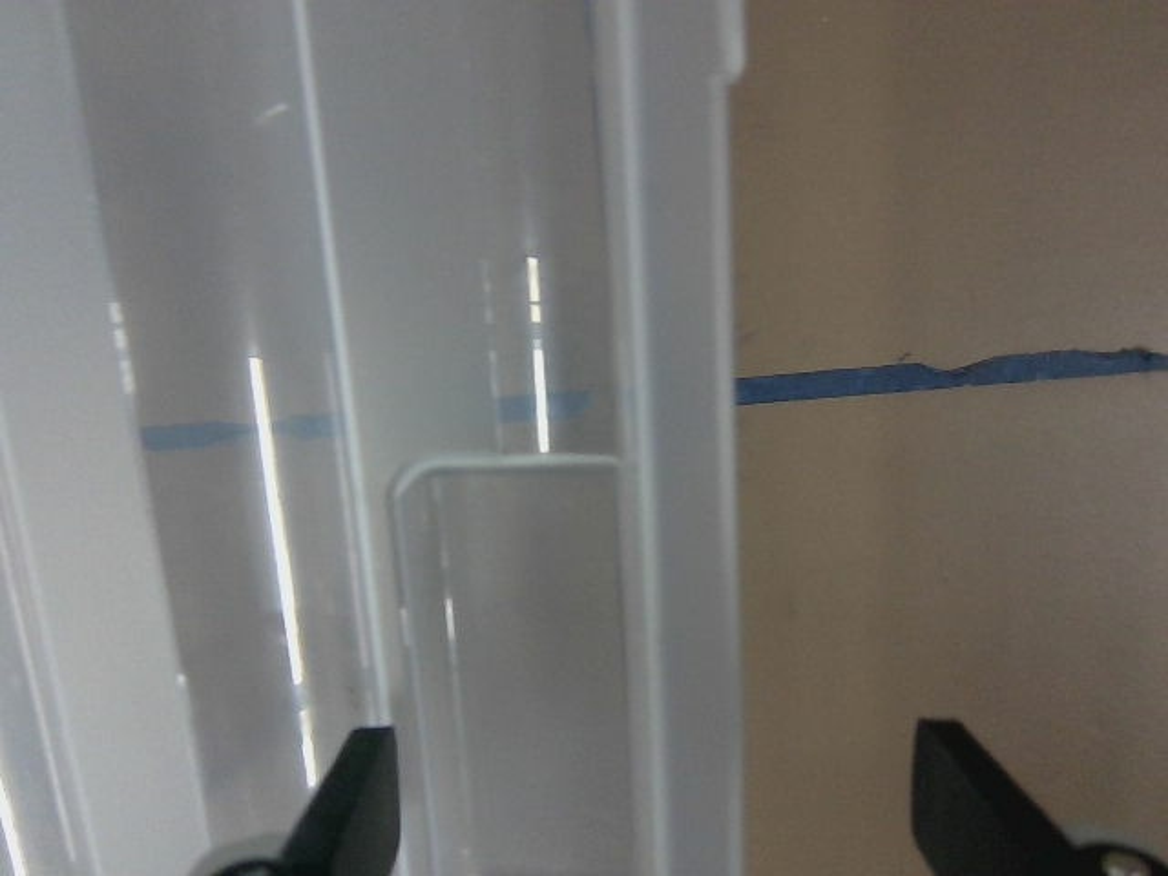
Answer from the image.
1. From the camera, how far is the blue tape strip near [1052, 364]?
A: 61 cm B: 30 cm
B: 30 cm
